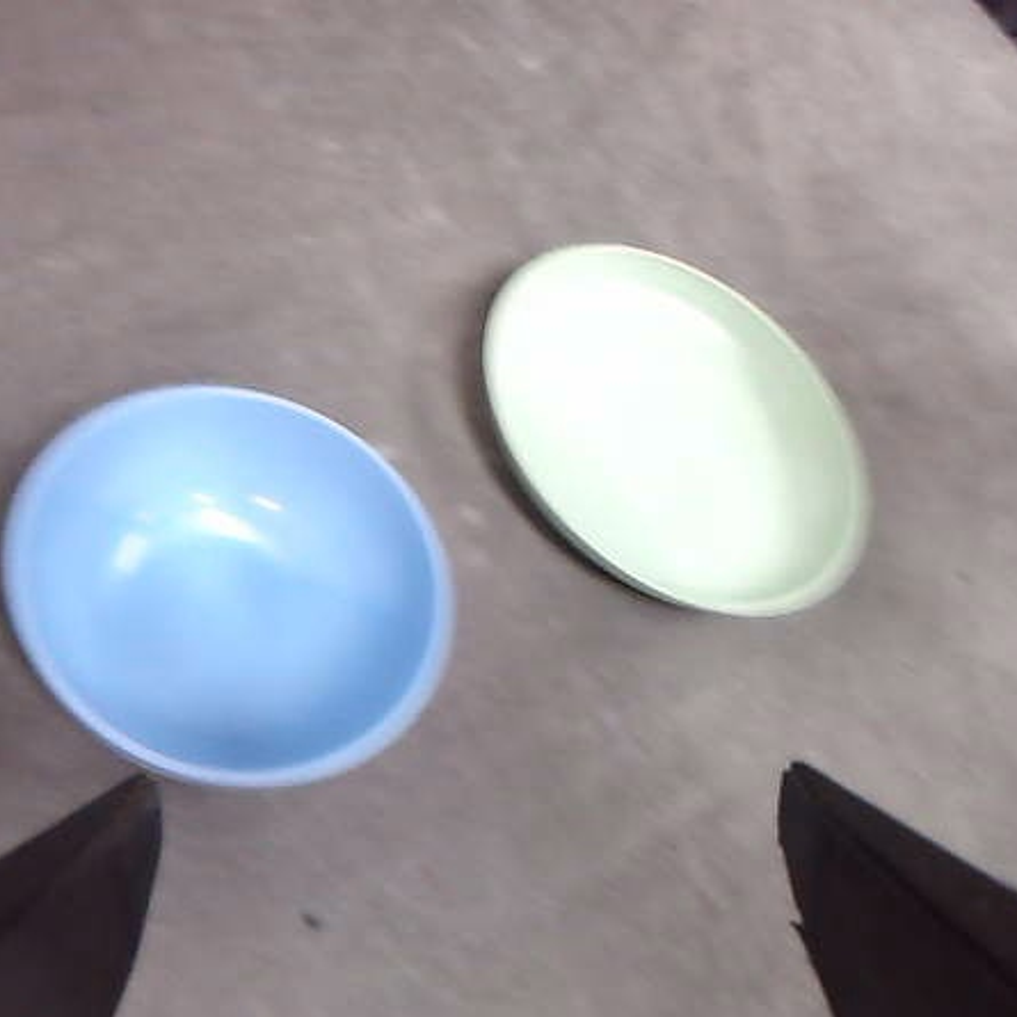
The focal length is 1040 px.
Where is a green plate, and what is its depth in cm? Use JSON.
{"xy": [675, 428], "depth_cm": 51.3}
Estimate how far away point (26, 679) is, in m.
0.340
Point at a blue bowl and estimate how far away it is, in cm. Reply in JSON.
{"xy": [225, 581], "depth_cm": 37.2}
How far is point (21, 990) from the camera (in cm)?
9.2
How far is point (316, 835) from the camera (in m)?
0.355
